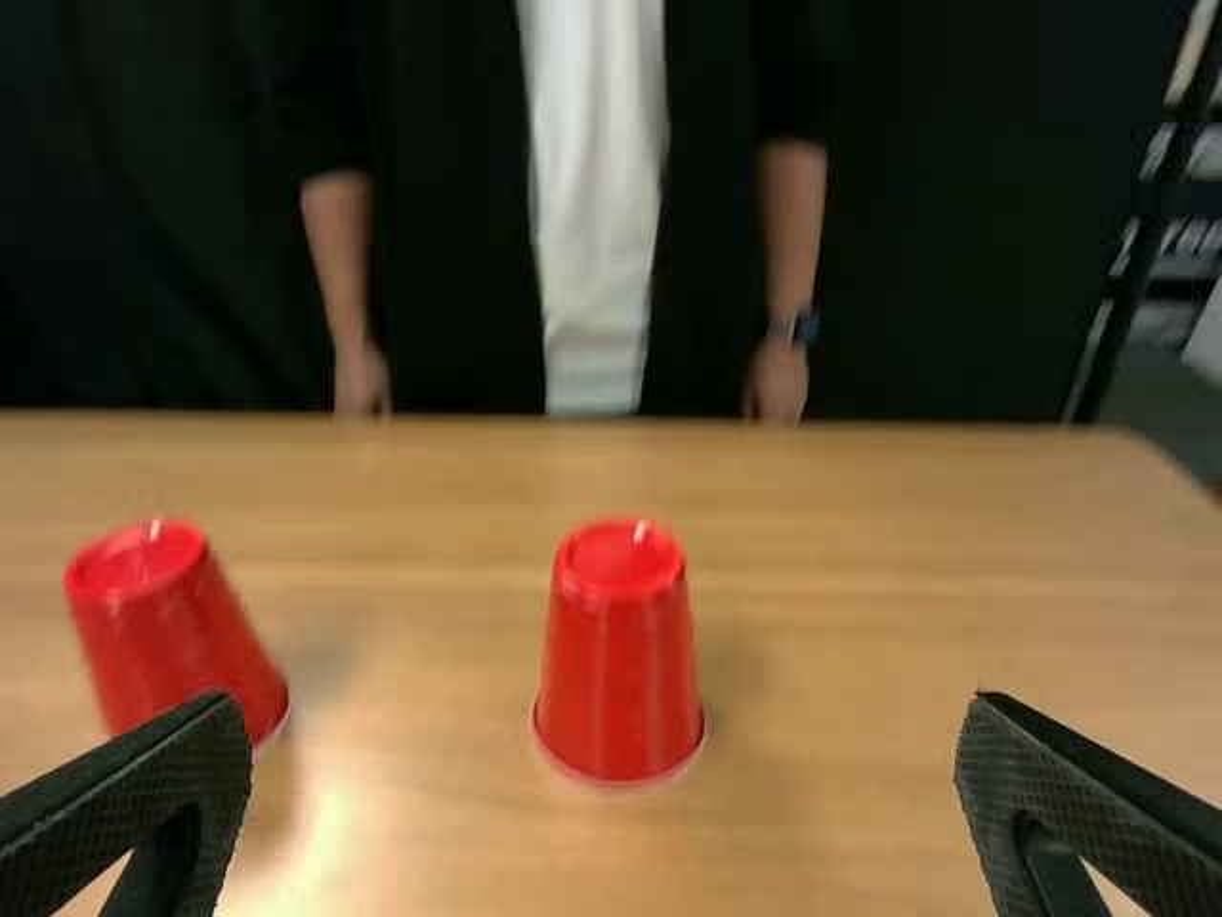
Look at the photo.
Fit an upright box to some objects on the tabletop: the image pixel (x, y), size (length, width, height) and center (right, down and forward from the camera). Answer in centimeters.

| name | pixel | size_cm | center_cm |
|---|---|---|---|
| red plastic cup | [617, 700] | [7.3, 7.1, 11.3] | [0.2, 10.4, 36.8] |

